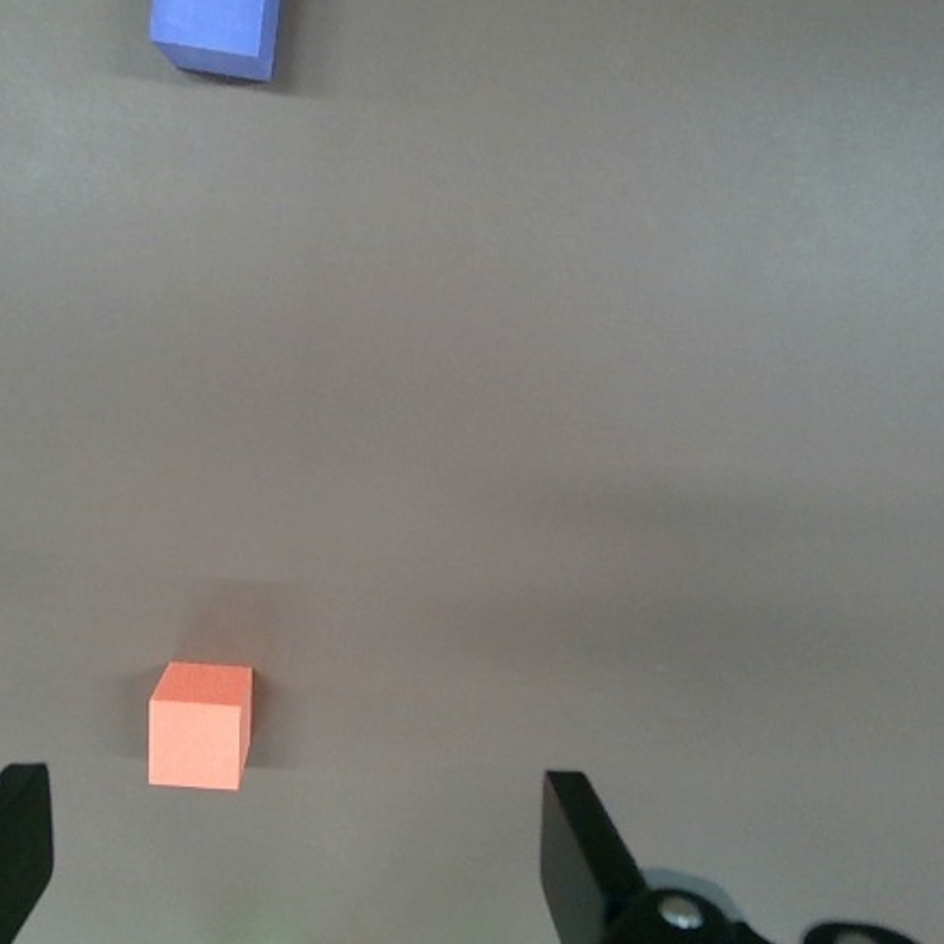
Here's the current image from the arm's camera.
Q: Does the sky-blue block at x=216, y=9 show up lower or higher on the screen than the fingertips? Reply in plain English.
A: In the 2D image, the sky-blue block at x=216, y=9 appears higher than the fingertips.
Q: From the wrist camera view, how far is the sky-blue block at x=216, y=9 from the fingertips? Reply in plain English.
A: From the end effector fingertips to the sky-blue block at x=216, y=9 it is 17 inches.
